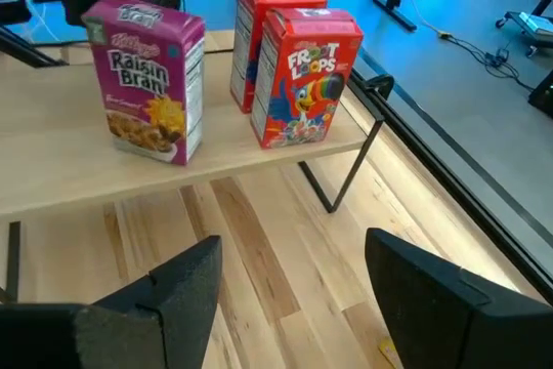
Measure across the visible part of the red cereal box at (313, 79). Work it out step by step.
Actual span ≈ 8.0 cm
Edge pixels: (258, 72), (344, 84)
Span in pixels = sqrt((344 - 258)^2 + (84 - 72)^2) = 87 px
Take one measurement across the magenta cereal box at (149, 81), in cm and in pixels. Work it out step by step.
Actual span ≈ 7.8 cm
Edge pixels: (100, 81), (202, 83)
Span in pixels = sqrt((202 - 100)^2 + (83 - 81)^2) = 102 px
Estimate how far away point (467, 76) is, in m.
2.65
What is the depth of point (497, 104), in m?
2.44
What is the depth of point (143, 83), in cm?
24.9
